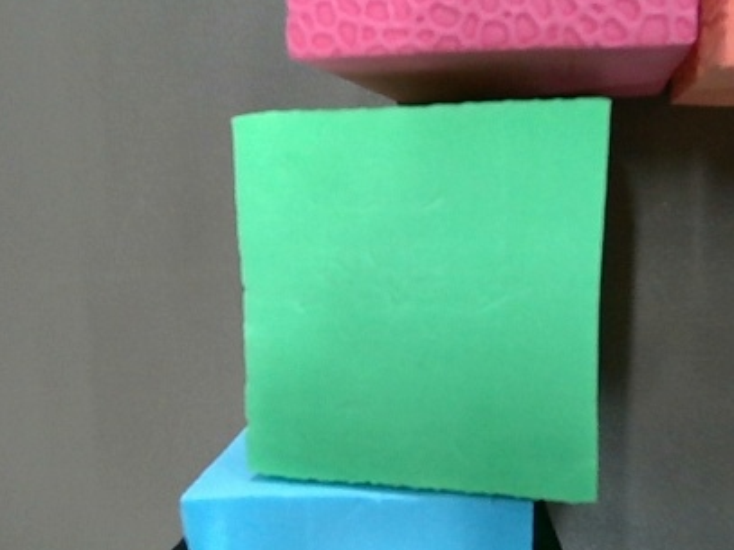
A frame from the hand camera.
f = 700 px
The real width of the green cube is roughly 0.056 meters.
